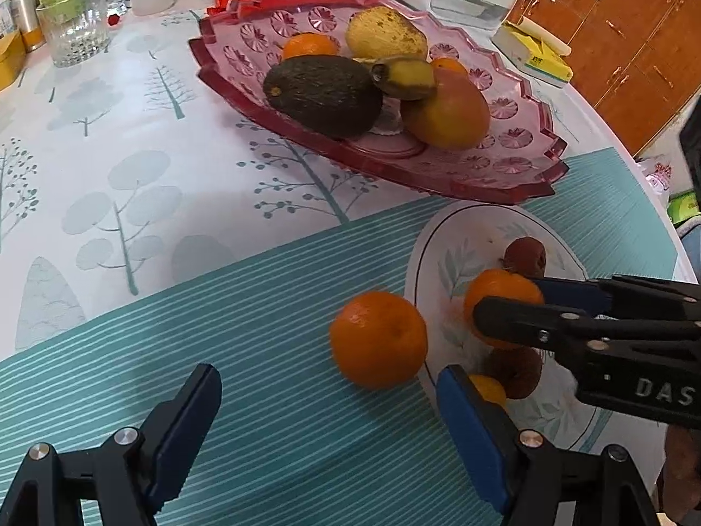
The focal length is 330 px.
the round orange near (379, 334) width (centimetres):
4.4
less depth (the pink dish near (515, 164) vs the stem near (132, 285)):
stem
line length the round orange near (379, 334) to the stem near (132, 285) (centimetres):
13.0
